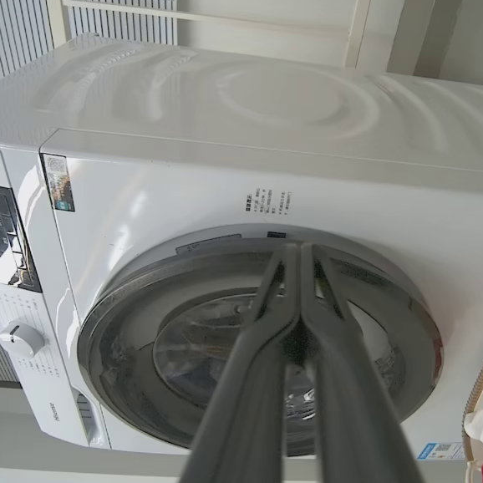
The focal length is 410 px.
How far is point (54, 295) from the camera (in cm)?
52.3
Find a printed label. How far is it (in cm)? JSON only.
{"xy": [55, 164], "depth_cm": 41.9}
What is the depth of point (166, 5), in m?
1.27
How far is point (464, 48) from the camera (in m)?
1.05
